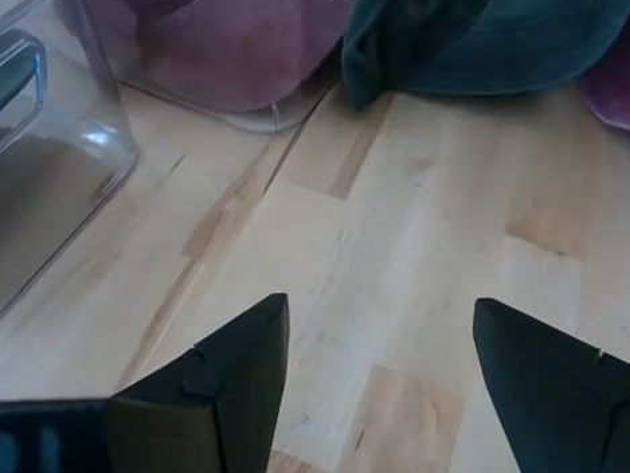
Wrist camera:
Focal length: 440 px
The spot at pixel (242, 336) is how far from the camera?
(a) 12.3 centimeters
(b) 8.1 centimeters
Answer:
b
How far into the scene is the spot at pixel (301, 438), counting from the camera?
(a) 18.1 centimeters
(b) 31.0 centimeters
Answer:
a
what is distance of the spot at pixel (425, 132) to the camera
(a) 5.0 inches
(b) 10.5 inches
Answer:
b
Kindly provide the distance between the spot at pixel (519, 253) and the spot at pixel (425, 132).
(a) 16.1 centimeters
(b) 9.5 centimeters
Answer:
b
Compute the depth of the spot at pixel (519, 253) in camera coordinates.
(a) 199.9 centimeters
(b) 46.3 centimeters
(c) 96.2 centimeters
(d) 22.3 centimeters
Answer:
d
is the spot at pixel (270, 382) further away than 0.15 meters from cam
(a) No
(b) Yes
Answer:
a
